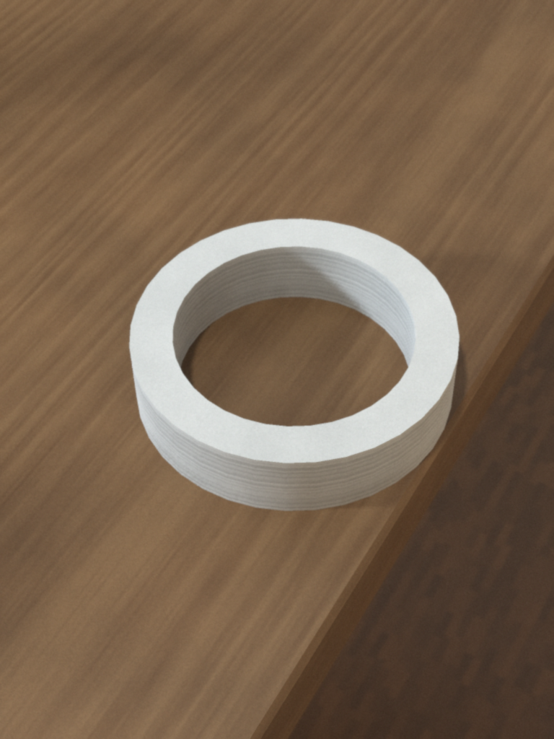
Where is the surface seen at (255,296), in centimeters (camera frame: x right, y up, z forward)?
(-0.7, 2.5, 45.4)

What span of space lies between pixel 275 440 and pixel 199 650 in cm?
6.4

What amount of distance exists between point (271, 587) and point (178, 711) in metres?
0.046

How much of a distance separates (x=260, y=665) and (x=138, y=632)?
3.6 centimetres

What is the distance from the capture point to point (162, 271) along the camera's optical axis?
0.432 meters

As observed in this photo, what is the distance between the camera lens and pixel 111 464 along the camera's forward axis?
411 mm

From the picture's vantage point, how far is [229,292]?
0.446 meters

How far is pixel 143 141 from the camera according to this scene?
51.3 centimetres

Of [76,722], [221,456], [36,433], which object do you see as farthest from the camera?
[36,433]

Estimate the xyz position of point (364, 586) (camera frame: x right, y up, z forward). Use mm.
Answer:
(26, -64, 394)

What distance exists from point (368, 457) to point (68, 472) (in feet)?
0.309

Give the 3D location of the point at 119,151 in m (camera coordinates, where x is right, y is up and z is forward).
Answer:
(-0.061, 0.084, 0.509)

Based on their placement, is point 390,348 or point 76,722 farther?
point 390,348

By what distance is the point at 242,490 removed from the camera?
0.395 metres

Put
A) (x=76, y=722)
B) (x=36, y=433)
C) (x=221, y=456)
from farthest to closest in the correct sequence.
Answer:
(x=36, y=433), (x=221, y=456), (x=76, y=722)

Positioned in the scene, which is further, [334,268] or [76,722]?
[334,268]

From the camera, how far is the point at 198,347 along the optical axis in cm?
44.2

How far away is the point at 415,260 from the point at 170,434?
10.2cm

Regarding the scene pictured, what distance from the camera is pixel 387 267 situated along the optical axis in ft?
1.416

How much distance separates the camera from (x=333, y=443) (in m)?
0.385

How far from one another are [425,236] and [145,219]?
10.2cm

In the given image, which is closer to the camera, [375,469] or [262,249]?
[375,469]

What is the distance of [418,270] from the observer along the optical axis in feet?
1.413
